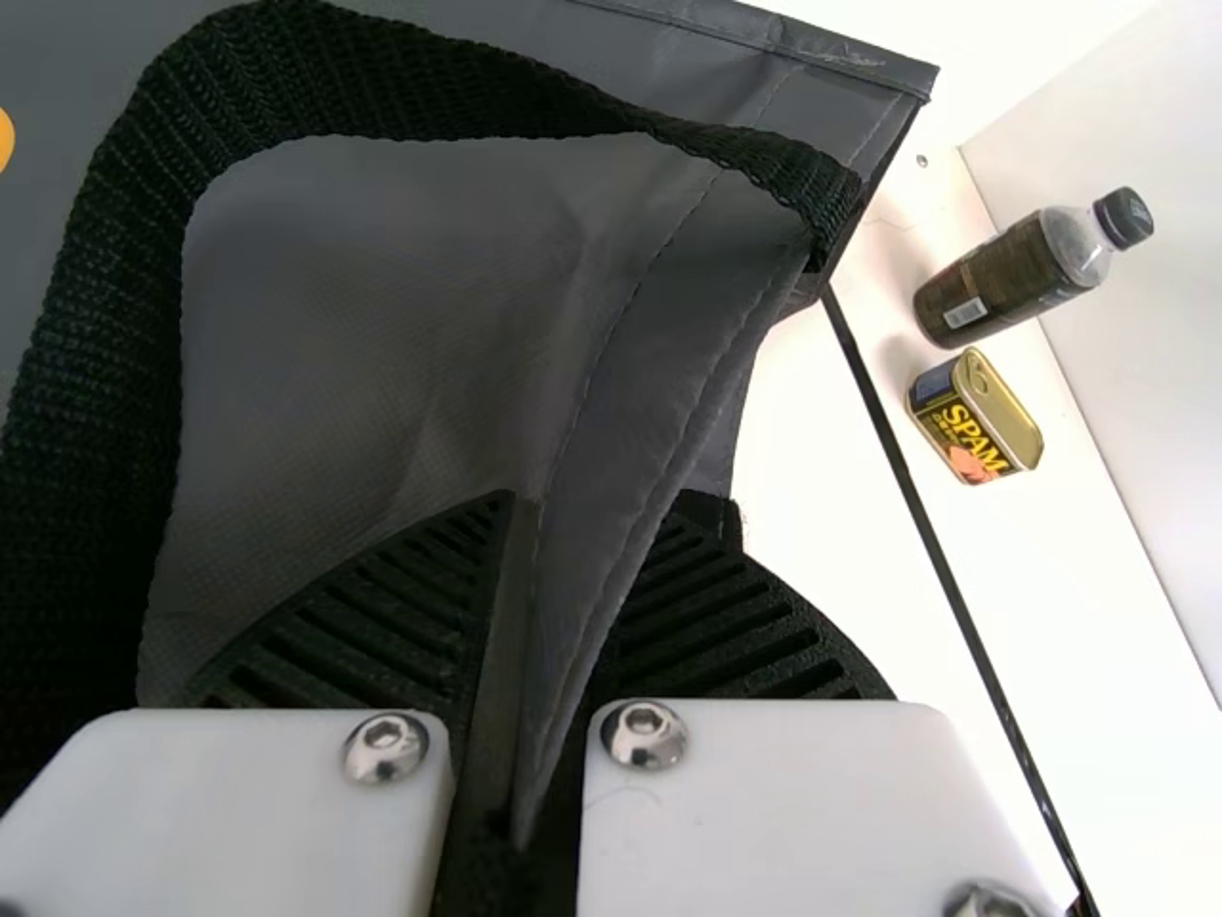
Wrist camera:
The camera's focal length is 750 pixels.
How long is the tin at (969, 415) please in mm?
About 96 mm

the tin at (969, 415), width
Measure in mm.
About 68 mm

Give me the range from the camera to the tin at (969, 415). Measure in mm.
About 524 mm

